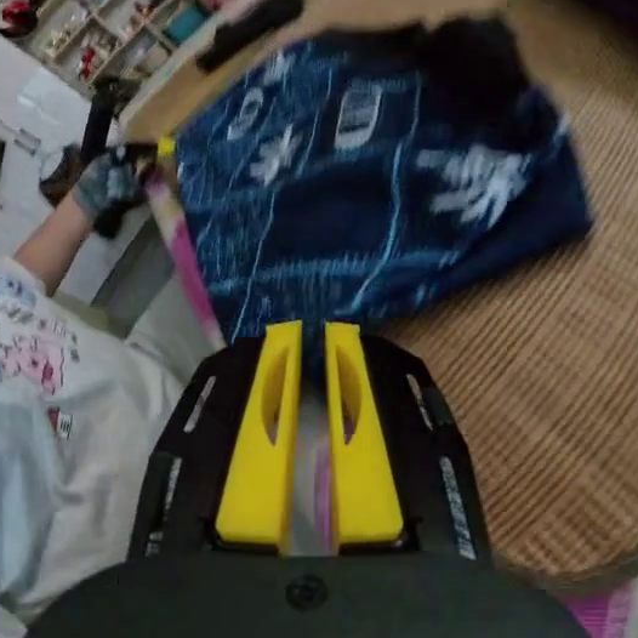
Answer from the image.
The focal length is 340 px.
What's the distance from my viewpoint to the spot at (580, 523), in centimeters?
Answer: 13.3 centimeters
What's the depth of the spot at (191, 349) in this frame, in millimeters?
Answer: 554 millimeters
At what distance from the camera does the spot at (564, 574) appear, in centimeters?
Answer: 12.4 centimeters
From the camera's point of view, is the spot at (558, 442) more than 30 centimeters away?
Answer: nope
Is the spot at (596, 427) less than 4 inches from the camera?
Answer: nope
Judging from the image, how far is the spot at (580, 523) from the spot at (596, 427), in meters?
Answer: 0.053 meters
